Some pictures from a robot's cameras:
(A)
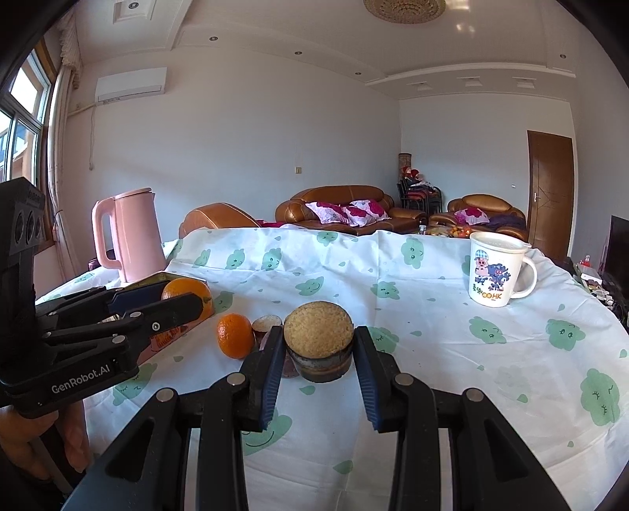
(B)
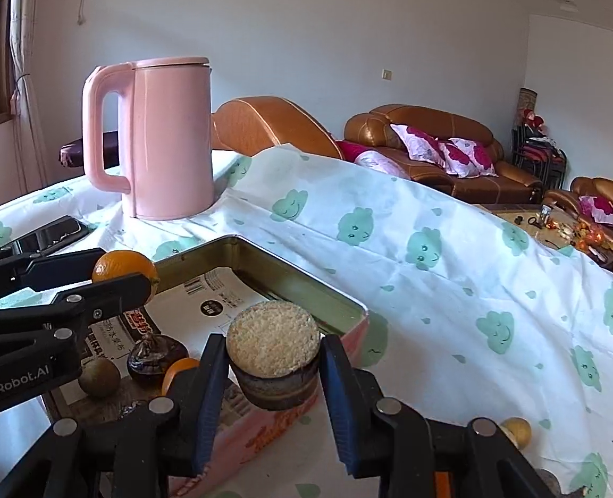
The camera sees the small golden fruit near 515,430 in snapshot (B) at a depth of 0.16 m.
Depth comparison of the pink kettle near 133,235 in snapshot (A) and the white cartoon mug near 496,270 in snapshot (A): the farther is the pink kettle.
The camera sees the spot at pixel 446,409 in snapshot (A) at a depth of 0.06 m.
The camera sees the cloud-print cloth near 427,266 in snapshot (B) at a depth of 0.36 m.
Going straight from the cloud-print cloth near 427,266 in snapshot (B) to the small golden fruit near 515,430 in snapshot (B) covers 0.23 m.
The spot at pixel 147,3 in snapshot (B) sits 1.55 m from the camera.
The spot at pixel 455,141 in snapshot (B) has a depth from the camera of 2.69 m.
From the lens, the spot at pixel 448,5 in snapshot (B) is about 2.45 m away.
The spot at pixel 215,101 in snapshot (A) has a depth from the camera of 2.03 m.
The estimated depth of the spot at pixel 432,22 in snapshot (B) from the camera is 2.48 m.
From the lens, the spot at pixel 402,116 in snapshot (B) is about 2.57 m away.
